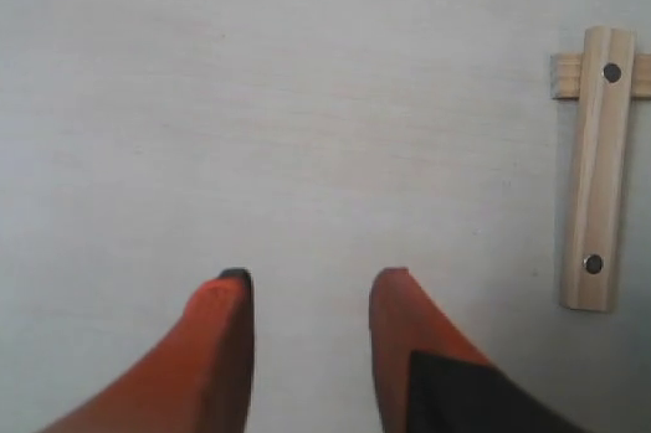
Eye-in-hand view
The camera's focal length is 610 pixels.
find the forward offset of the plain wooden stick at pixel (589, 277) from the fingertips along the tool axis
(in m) 0.102
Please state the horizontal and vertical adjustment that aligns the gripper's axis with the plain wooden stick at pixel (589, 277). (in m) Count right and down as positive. +0.105, +0.056
